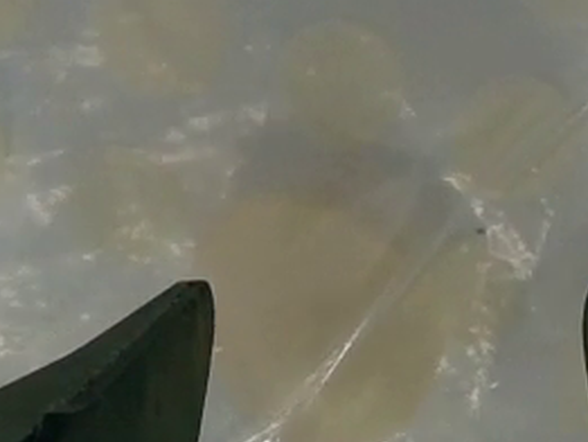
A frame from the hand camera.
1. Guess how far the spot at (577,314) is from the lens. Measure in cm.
21.6
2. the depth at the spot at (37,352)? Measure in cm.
23.7
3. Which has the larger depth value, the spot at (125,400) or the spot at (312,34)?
spot at (312,34)
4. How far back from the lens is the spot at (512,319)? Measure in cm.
21.9
